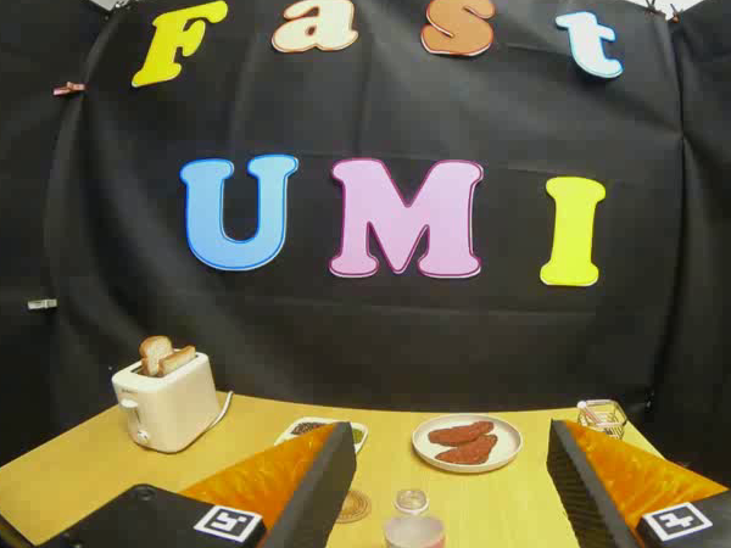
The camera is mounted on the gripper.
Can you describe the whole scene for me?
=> A gripper with two orange and black fingers reaches towards a yellowish table. On the table are a toaster holding bread, a plate with two reddish-brown pieces of food, and a few smaller items. Behind it, a black backdrop carries colourful letters reading "Fast UMI".
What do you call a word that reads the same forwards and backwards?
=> A palindrome
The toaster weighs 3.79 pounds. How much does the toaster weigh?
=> 3.79 pounds
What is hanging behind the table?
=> A black cloth with large colourful letters on it hangs behind the table.
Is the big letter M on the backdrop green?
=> No, the letter M is pinkish purple.
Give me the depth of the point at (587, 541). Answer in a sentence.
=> The camera is separated from the point at (587, 541) by 2.8 inches.
